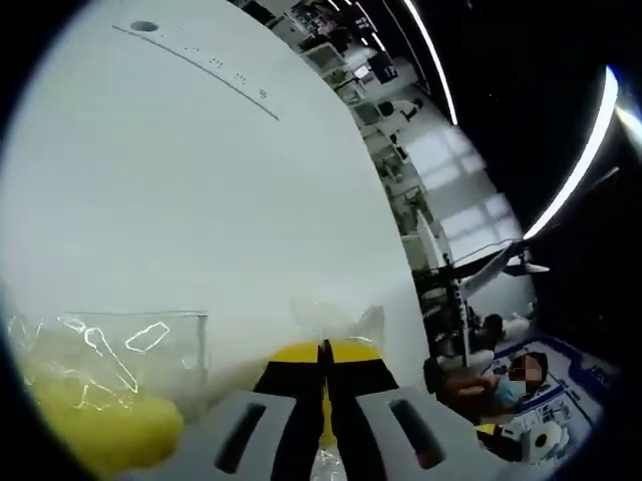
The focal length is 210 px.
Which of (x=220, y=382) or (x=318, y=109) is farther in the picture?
(x=318, y=109)

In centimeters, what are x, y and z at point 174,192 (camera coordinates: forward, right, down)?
(10.3, -9.2, -2.9)

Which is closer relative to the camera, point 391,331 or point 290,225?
point 290,225

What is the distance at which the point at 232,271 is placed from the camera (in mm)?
123

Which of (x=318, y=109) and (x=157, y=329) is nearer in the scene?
(x=157, y=329)

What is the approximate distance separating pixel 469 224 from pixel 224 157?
4631 mm

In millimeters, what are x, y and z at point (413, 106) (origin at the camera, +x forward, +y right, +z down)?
(2500, 1321, -1987)

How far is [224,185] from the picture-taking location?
14.0 centimetres

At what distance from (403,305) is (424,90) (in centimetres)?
664.1

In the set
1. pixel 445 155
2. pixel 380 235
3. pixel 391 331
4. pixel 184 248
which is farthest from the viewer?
pixel 445 155

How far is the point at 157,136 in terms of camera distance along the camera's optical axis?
0.320ft

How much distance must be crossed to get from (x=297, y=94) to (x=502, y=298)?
4618 mm

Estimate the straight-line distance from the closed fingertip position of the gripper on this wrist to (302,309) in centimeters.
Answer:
4.0

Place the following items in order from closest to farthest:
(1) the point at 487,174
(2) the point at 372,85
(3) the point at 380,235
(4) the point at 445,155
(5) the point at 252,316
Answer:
(5) the point at 252,316, (3) the point at 380,235, (1) the point at 487,174, (4) the point at 445,155, (2) the point at 372,85

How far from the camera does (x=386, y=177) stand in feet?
13.729

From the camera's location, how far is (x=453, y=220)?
12.525ft

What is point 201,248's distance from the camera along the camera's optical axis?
4.32 inches

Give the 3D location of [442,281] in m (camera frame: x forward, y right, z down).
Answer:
(0.620, 0.392, 0.135)

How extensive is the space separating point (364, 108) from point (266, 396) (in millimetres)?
2801

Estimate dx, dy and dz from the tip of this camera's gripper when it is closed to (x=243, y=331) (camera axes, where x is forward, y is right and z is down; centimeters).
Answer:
(-1.2, -4.6, 0.4)

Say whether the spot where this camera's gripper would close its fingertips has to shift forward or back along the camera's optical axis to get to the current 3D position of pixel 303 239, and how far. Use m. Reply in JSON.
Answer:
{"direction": "forward", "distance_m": 0.073}

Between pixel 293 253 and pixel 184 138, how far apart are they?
0.426 ft

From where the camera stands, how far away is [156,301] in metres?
0.077

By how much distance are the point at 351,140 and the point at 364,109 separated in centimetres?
221.3

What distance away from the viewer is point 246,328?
11.5 centimetres

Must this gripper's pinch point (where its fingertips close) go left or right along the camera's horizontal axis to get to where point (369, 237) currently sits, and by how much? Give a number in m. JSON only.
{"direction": "right", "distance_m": 0.078}

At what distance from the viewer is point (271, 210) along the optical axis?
0.175 m
